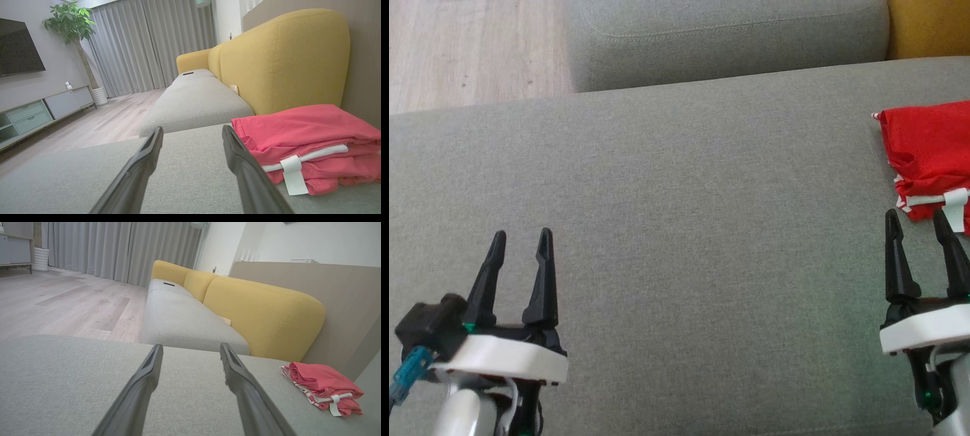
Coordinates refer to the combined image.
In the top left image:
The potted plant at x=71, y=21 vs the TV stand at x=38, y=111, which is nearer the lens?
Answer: TV stand
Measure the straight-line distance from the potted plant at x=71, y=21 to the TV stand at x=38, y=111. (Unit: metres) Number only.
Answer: 1.88
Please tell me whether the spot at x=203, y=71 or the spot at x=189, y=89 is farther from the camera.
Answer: spot at x=203, y=71
